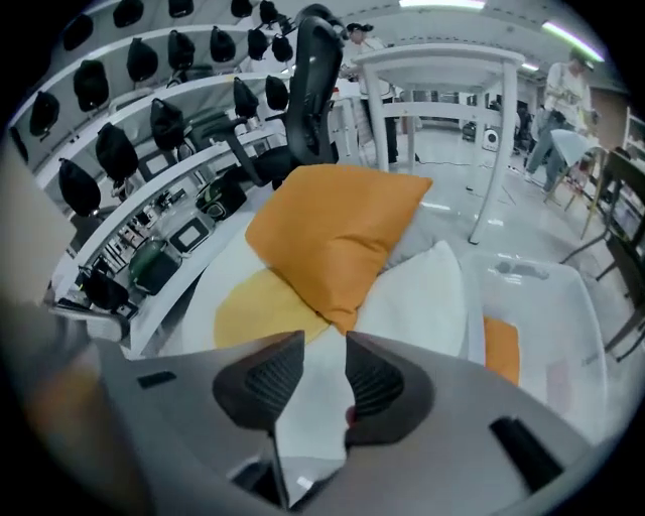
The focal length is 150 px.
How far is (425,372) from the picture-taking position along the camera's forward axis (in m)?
0.049

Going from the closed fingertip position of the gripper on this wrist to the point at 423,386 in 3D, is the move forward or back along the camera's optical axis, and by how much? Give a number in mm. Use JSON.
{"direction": "back", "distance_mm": 65}

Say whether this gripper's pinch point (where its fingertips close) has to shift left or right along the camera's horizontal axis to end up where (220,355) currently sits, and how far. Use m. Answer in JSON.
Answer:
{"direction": "left", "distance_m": 0.045}

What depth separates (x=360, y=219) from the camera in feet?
0.931

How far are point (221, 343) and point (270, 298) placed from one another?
0.633 ft

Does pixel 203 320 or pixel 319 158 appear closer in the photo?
pixel 203 320

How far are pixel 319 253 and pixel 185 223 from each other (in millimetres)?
980

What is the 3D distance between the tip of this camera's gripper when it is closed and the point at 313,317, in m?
0.234

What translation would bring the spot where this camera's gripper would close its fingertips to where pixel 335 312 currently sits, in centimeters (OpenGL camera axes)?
(2.4, -4.9, -16.7)

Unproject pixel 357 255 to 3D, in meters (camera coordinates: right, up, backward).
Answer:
(0.059, 0.005, -0.282)

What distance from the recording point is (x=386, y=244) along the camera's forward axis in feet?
0.979

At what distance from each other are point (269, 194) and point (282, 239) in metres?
0.909

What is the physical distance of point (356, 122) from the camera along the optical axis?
1238 millimetres

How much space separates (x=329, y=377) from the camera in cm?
22.3

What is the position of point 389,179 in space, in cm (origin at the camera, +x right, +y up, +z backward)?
(14.1, 17.4, -30.4)

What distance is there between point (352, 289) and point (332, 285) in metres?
0.039

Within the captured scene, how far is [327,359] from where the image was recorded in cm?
24.9

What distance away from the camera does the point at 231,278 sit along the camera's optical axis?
1.685 feet

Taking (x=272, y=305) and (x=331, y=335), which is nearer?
(x=331, y=335)

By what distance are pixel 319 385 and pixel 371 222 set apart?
1.018ft

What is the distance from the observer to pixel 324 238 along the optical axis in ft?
0.953

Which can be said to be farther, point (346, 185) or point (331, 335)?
point (346, 185)

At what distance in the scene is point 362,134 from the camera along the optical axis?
134.4 centimetres

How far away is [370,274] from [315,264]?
0.360 feet

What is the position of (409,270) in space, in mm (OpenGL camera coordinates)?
(180, -27, -305)

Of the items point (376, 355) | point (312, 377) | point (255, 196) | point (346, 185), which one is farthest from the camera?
point (255, 196)

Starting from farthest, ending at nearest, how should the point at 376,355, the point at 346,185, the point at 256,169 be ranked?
the point at 256,169 > the point at 346,185 > the point at 376,355
